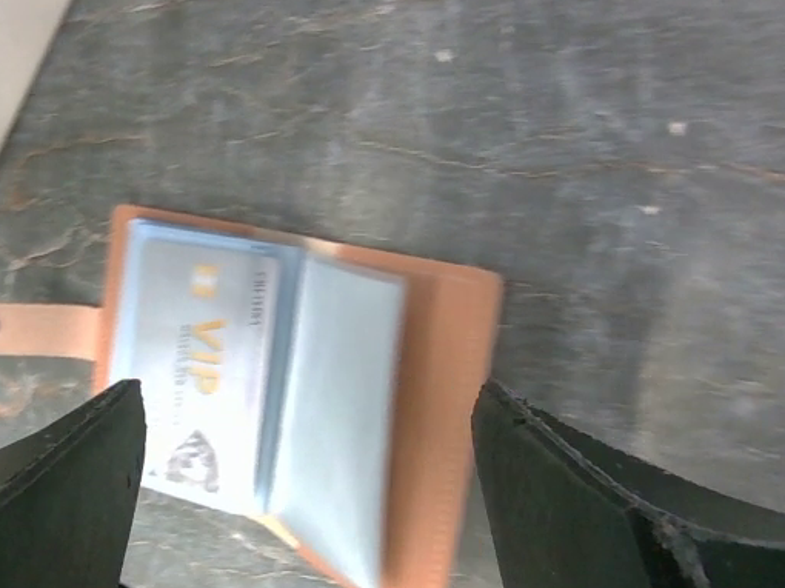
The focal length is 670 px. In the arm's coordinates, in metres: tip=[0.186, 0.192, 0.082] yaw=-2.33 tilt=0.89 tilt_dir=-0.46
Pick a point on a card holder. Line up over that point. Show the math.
Card holder: pixel (447, 319)
Where the gripper would land: (368, 366)
Error right in the image ≈ 0.021 m
Error up in the image ≈ 0.014 m
Image right, in the arm's axes = (cos(yaw), sin(yaw)) = (cos(-2.33), sin(-2.33)) = (-0.688, -0.725)
Image up, in the arm's axes = (-sin(yaw), cos(yaw)) = (0.725, -0.688)
Move = error right * image right + error up * image up = 0.021 * (-0.688, -0.725) + 0.014 * (0.725, -0.688) = (-0.004, -0.025) m
New position = tip + move = (0.186, 0.192) + (-0.004, -0.025) = (0.182, 0.167) m
Length of the move = sqrt((-0.004)^2 + (-0.025)^2) = 0.025 m
Already lined up (within 0.02 m)? 0.025 >= 0.02, so no
